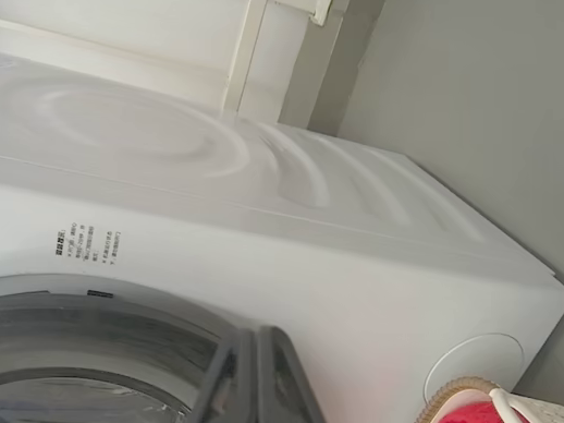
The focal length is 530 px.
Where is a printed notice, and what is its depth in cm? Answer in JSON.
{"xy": [87, 244], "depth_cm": 40.3}
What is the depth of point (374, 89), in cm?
103.4
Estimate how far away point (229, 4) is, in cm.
113.7
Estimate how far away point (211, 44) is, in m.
1.167
